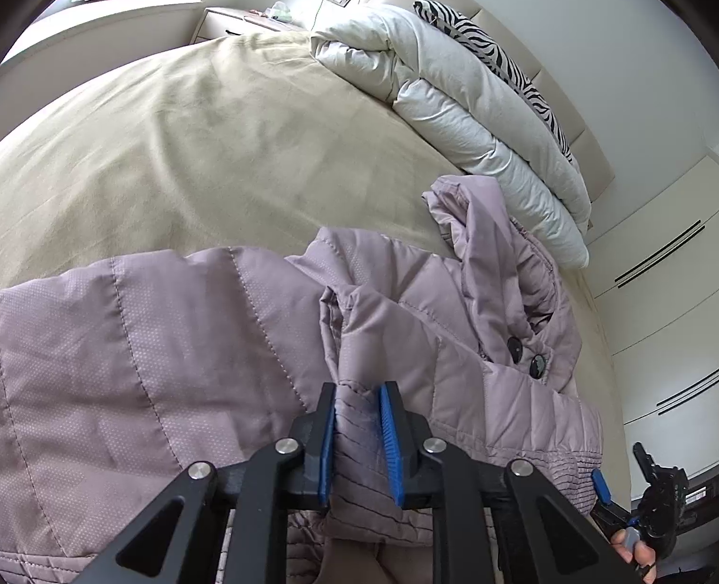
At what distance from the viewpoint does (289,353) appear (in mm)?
129

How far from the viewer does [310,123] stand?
11.51 inches

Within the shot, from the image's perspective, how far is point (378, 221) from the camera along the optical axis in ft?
0.875

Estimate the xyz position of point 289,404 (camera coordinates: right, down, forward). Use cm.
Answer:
(-3.0, 4.8, 11.6)

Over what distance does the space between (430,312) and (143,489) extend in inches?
7.67

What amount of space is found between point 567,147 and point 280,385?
88.3cm

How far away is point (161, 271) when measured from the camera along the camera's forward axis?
10.7 cm

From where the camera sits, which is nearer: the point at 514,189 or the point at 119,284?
the point at 119,284

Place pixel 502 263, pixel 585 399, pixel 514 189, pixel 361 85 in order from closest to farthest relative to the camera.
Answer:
pixel 502 263 → pixel 585 399 → pixel 361 85 → pixel 514 189

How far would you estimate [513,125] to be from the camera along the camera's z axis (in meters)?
0.514

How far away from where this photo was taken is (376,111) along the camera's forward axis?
1.521ft

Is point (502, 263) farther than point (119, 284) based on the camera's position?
Yes

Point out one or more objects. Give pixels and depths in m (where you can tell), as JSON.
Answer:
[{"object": "nightstand", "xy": [243, 26]}, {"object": "mauve quilted puffer jacket", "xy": [166, 346], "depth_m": 0.096}, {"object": "folded white duvet", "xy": [470, 104], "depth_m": 0.508}, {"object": "zebra-print pillow", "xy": [494, 48]}, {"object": "beige bed", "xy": [176, 143], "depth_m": 0.165}]

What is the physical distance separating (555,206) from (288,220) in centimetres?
73.7

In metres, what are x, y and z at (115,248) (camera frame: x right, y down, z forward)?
(-0.123, -0.025, 0.108)

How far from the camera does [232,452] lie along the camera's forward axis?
91 mm

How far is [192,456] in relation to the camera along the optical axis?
83mm

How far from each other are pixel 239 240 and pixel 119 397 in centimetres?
10.9
